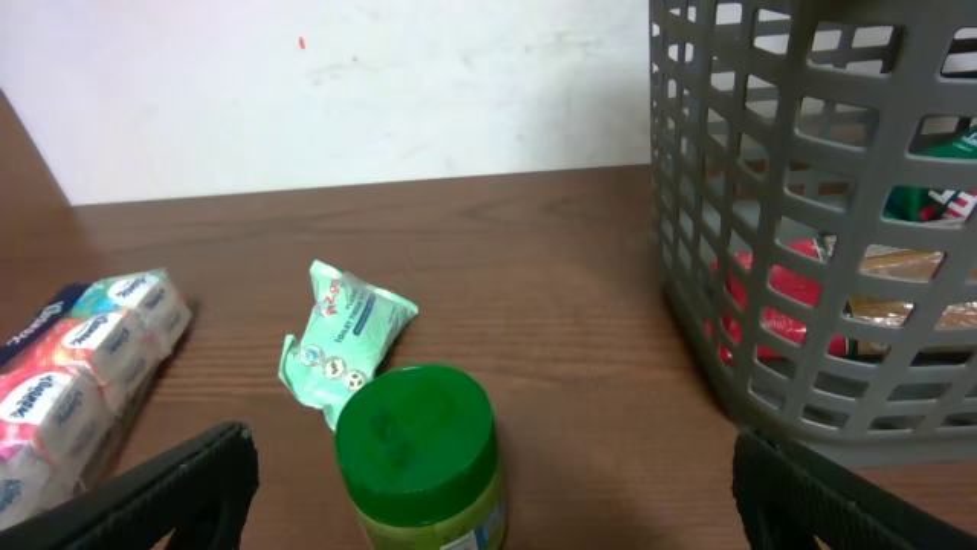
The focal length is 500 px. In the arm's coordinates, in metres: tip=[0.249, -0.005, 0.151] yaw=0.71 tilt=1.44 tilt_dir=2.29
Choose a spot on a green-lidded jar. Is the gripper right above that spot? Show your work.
Green-lidded jar: at (415, 430)
Where the gripper would land: below the image
Gap right in the image ≈ -0.036 m
Gap up in the image ≈ 0.073 m
Image right, in the arm's axes = (cos(yaw), sin(yaw)) = (cos(0.71), sin(0.71)) = (0.758, 0.652)
Image up, in the arm's axes = (-sin(yaw), cos(yaw)) = (-0.652, 0.758)
Move = gap right × image right + gap up × image up = -0.036 × (0.758, 0.652) + 0.073 × (-0.652, 0.758) = (-0.075, 0.032) m
New position = tip + move = (0.249, -0.005) + (-0.075, 0.032) = (0.174, 0.027) m
Distance to move = √((-0.075)² + 0.032²) = 0.082 m
Lined up (within 0.02 m)? 0.082 ≥ 0.02, so no
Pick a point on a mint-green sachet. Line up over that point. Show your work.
Mint-green sachet: at (361, 315)
Where the gripper would land: below the image
Gap right in the image ≈ -0.097 m
Gap up in the image ≈ 0.205 m
Image right, in the arm's axes = (cos(yaw), sin(yaw)) = (cos(0.71), sin(0.71)) = (0.758, 0.652)
Image up, in the arm's axes = (-sin(yaw), cos(yaw)) = (-0.652, 0.758)
Move = gap right × image right + gap up × image up = -0.097 × (0.758, 0.652) + 0.205 × (-0.652, 0.758) = (-0.207, 0.092) m
New position = tip + move = (0.249, -0.005) + (-0.207, 0.092) = (0.042, 0.087) m
Distance to move = √((-0.207)² + 0.092²) = 0.227 m
Lined up already (within 0.02 m)? 0.227 ≥ 0.02, so no
